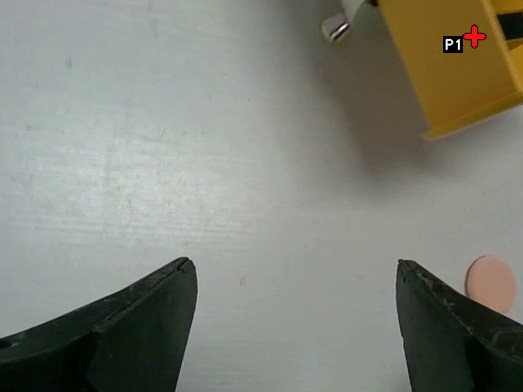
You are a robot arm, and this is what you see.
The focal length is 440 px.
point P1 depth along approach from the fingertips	146 millimetres.
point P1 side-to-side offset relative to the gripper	Right: 94 millimetres.
